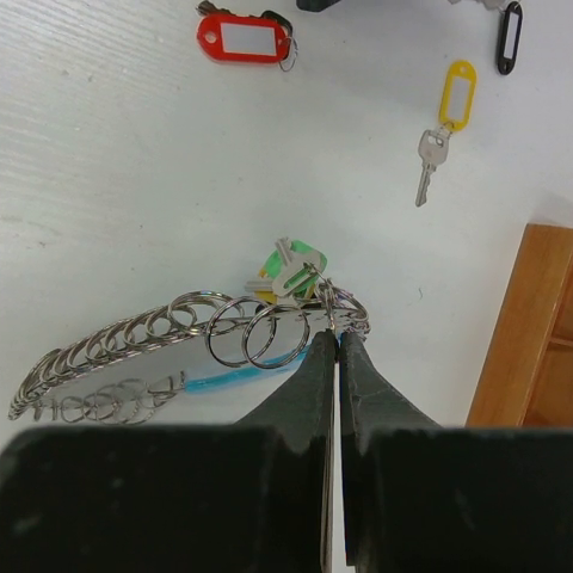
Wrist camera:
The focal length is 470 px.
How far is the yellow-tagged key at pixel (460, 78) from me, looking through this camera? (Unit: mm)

325 millimetres.

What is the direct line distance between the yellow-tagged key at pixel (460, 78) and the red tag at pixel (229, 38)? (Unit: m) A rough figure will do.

0.16 metres.

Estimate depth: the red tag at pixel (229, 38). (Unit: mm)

244 millimetres.

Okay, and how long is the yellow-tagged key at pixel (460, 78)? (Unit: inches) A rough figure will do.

2 inches.

